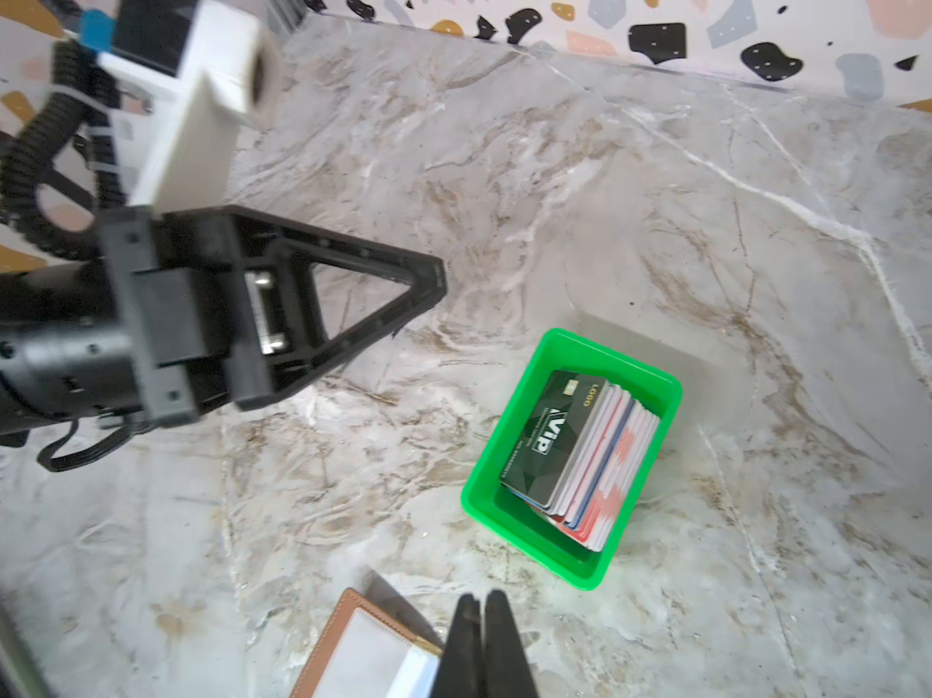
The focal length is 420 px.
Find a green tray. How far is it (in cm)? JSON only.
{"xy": [494, 507], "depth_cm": 28.3}
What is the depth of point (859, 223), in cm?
30.4
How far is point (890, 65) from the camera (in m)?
0.329
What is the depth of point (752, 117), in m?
0.355
